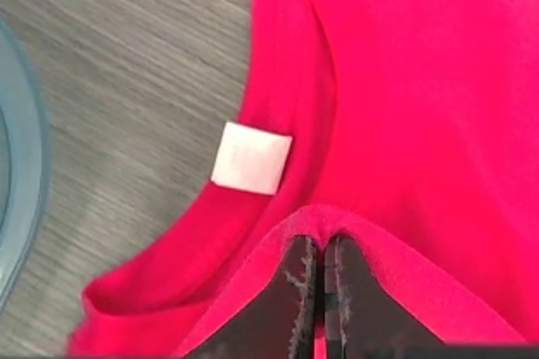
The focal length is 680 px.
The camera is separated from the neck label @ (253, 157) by 279 millimetres.
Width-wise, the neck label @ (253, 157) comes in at 28 millimetres.
